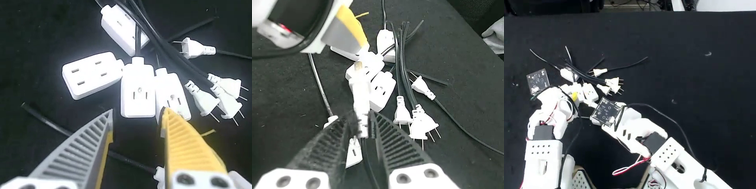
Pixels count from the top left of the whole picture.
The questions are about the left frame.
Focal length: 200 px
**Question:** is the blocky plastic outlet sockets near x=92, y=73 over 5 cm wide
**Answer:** Nope.

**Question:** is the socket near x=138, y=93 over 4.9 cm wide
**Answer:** Nope.

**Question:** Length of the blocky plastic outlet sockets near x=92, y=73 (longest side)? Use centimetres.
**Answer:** About 5.5 cm.

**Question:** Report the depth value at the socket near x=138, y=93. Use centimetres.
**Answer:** About 18.1 cm.

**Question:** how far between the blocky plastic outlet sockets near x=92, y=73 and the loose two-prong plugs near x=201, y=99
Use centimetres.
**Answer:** About 11.3 cm.

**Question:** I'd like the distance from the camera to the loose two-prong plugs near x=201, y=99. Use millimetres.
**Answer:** About 210 mm.

